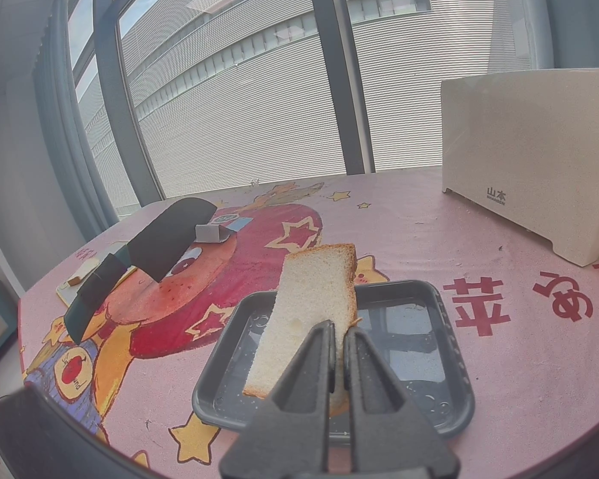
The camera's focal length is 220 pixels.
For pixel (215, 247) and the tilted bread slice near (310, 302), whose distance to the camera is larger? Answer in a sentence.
Measured from the camera, the farther of pixel (215, 247) and the tilted bread slice near (310, 302) is pixel (215, 247).
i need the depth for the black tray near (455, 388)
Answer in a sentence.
From the look of it, the black tray near (455, 388) is 8.6 cm from the camera.
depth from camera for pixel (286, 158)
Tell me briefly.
The distance between the lens and pixel (286, 158) is 101.0 cm.
